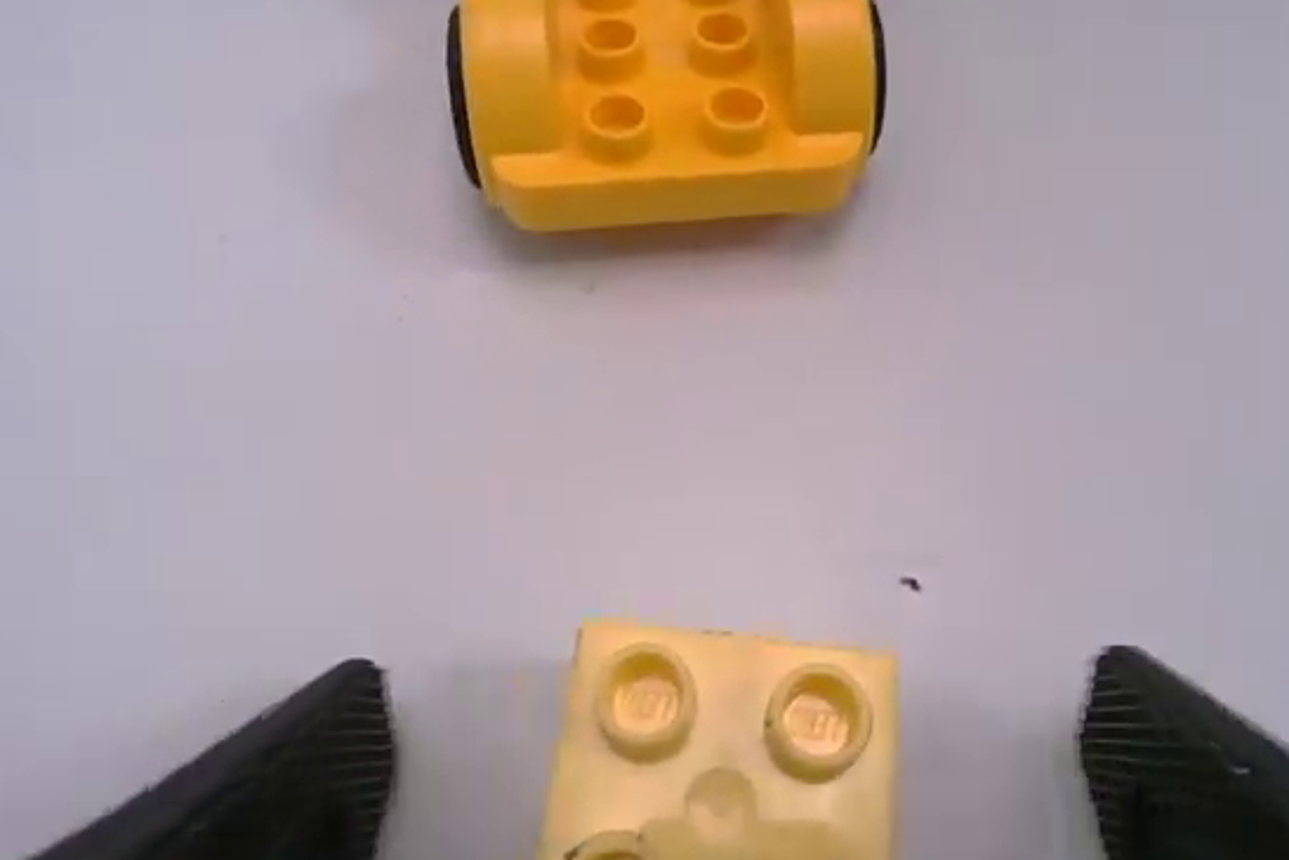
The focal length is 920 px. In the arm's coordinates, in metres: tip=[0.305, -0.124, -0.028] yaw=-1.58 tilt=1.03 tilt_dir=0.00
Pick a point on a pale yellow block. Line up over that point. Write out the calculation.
Pale yellow block: at (719, 814)
Spot straight below the gripper: (738, 705)
Offset right in the picture ≈ -0.001 m
Offset up in the picture ≈ -0.011 m
Picture right, in the arm's axes = (cos(yaw), sin(yaw)) = (cos(-1.58), sin(-1.58)) = (-0.009, -1.000)
Picture up, in the arm's axes = (-sin(yaw), cos(yaw)) = (1.000, -0.009)
Move = offset right · picture right + offset up · picture up = -0.001 · (-0.009, -1.000) + (-0.011) · (1.000, -0.009) = (-0.011, 0.001) m
New position = tip + move = (0.305, -0.124) + (-0.011, 0.001) = (0.294, -0.123) m
Distance to move = √((-0.011)² + 0.001²) = 0.011 m
Lined up to begin with (within 0.02 m)? 0.011 < 0.02, so yes
